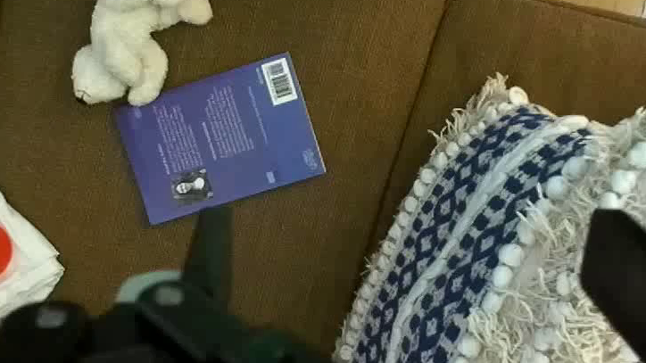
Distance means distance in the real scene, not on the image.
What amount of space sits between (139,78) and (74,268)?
27.7cm

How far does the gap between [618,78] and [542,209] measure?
0.32 meters

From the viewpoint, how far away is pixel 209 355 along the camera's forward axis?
94mm

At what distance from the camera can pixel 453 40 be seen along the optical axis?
31.61 inches

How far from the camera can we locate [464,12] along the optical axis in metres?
0.80

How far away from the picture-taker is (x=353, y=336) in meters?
0.73

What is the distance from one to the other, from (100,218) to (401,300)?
41.0 centimetres

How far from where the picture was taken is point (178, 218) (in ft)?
2.72

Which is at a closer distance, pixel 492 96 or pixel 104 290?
pixel 492 96

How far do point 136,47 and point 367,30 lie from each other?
0.28m

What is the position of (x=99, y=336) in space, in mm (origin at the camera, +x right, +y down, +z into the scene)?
(-38, 27, 110)

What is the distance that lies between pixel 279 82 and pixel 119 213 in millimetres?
269

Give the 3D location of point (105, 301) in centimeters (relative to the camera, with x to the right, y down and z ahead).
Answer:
(-28.7, 15.7, 84.9)

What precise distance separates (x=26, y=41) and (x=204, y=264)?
31.33 inches

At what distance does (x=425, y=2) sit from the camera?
80.0 centimetres

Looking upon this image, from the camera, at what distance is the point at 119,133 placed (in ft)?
2.70

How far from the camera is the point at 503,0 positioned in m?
0.80

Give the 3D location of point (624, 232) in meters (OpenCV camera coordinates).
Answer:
(0.066, 0.011, 0.148)

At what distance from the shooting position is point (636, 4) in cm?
127.4
